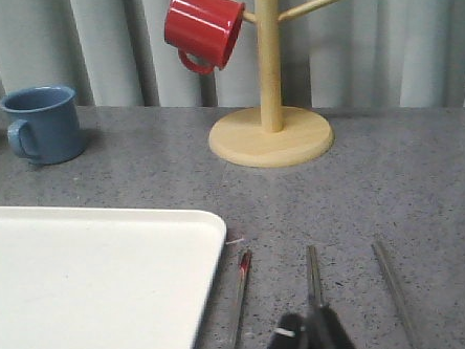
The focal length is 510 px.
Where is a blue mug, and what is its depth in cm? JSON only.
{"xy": [44, 130], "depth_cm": 55.1}
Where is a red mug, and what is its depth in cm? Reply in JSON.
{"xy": [202, 23], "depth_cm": 52.5}
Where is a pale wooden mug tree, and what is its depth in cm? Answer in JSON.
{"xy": [272, 135], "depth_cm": 60.5}
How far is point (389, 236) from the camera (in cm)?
45.8
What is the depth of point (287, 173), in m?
0.55
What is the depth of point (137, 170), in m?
0.56
